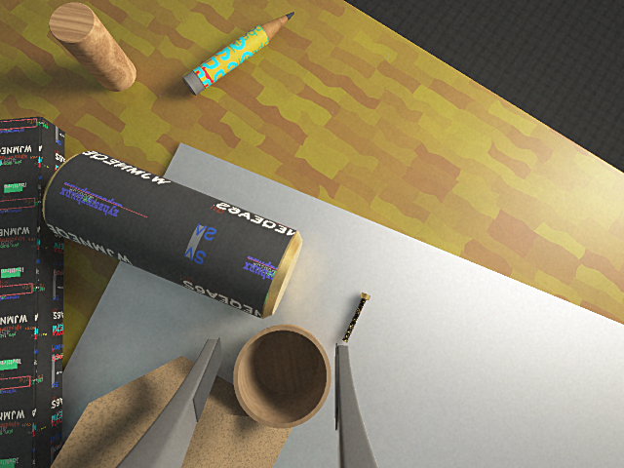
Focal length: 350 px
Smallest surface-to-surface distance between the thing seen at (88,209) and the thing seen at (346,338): 4.5 cm
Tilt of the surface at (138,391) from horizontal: 90°
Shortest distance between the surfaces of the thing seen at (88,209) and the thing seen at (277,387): 0.5 cm
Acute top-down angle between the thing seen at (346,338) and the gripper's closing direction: 66°
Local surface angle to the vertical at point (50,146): 0°
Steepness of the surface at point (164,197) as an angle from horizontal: 32°
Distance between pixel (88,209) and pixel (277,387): 14.4 cm
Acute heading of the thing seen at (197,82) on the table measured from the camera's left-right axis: 39°
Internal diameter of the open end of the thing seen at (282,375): 4.4 cm
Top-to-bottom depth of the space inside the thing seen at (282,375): 4.0 cm
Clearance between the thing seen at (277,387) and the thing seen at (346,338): 1.5 cm
